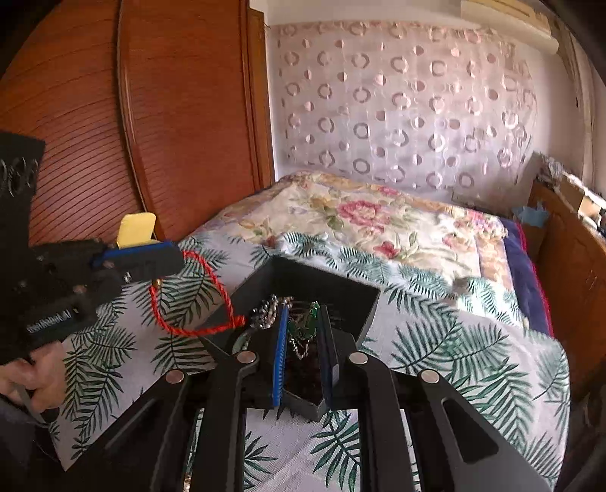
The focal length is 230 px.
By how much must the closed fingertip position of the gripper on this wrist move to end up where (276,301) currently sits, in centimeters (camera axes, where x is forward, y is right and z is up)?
(12.8, -3.0, -1.5)

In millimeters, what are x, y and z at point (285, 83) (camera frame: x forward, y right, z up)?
(1722, -153, 1581)

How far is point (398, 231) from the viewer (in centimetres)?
91.4

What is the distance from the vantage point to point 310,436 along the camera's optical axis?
0.153m

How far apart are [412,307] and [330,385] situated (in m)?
0.225

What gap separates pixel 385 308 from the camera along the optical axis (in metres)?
0.261

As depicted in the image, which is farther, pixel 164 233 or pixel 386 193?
pixel 386 193

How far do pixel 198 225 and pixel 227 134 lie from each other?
48.6 cm

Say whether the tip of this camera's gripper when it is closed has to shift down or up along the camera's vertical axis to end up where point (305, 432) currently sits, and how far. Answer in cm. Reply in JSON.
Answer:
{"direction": "down", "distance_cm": 11.4}

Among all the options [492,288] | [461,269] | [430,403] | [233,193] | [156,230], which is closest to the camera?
[430,403]

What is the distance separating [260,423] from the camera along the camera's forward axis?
0.164 meters

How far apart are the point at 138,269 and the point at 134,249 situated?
0.017 metres

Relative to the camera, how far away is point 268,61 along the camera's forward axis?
64.14 inches

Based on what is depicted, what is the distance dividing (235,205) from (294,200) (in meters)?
0.289

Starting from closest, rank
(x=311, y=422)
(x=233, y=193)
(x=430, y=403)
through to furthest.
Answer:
(x=430, y=403)
(x=311, y=422)
(x=233, y=193)

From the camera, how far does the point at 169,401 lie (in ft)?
0.172

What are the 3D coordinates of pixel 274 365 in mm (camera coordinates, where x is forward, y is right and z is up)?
(76, -10, -39)

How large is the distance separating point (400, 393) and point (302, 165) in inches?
90.01

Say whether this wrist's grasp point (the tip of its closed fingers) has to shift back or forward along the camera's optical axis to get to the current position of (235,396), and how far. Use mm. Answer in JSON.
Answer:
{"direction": "back", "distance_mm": 70}

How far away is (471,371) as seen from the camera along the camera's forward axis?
17.4cm

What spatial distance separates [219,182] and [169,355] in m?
1.024

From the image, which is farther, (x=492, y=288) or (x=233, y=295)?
(x=492, y=288)

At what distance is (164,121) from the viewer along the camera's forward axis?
27.31 inches

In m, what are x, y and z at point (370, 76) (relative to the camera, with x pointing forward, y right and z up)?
(1.391, 0.549, 1.426)

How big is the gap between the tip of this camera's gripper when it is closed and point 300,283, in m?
0.128

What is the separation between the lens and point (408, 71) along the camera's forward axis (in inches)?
48.29

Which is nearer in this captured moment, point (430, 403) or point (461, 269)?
point (430, 403)
